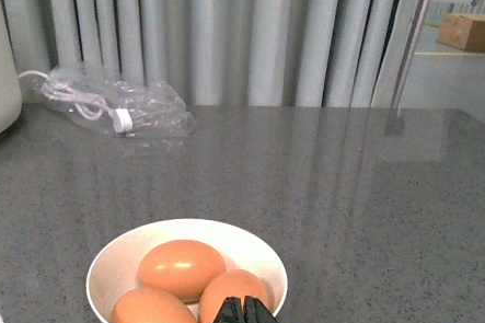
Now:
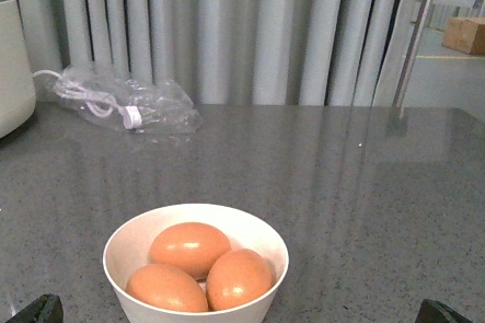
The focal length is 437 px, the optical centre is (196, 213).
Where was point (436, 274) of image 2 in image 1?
[442, 292]
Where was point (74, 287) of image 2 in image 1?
[58, 309]
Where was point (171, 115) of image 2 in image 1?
[163, 118]
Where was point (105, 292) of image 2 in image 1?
[91, 316]
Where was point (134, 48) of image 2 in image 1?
[124, 48]
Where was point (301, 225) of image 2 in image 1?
[299, 237]
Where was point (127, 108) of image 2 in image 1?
[117, 111]
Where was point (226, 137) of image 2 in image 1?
[220, 141]
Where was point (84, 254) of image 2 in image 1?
[69, 272]
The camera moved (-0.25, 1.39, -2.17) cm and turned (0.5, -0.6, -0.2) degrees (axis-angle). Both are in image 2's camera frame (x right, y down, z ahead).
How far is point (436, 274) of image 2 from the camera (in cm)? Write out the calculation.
Same point in image 1: (442, 292)
Lens distortion: small
With the camera's turn undone = (442, 292) rotated by (-0.5, 0.6, 0.2) degrees = (448, 297)
Parallax in y = 297 - 274 = 23 px
Pixels from centre = 297 - 213 = 84 px
Depth = (focal length · move down - pixels from centre · move ahead) / parallax = (437 · 1.39 - 84 · (-2.17)) / 23 = (607.43 - (-182.28)) / 23 = 789.71 / 23 = 34.3 cm
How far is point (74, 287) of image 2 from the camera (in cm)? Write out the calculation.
Same point in image 1: (58, 309)
Lens distortion: small
With the camera's turn undone = (58, 309) rotated by (-0.5, 0.6, 0.2) degrees = (62, 312)
Parallax in y = 312 - 287 = 25 px
Pixels from centre = 312 - 213 = 99 px
Depth = (focal length · move down - pixels from centre · move ahead) / parallax = (437 · 1.39 - 99 · (-2.17)) / 25 = (607.43 - (-214.83)) / 25 = 822.26 / 25 = 32.9 cm
